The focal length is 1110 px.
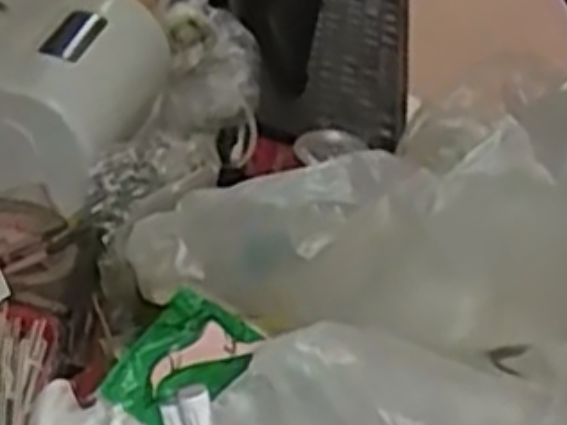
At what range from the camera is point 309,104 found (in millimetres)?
983

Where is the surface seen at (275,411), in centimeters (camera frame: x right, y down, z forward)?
(-0.4, 9.3, 52.7)

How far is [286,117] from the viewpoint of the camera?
38.30 inches

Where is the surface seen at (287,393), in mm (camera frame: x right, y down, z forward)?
(1, 84, 523)

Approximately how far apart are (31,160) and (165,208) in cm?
23.6

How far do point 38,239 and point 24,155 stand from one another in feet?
0.256

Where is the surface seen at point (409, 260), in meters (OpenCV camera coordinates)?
(0.059, 0.024, 0.563)

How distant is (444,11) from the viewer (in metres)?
1.296

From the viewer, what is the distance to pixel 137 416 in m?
0.554

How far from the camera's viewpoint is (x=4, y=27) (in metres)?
0.833

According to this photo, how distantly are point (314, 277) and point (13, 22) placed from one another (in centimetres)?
39.3

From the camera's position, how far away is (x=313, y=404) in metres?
0.518

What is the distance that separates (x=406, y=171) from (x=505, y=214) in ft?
0.387

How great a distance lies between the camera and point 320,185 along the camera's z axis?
0.609m

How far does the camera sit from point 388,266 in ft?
1.847

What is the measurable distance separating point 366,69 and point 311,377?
598mm

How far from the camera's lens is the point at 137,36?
881mm
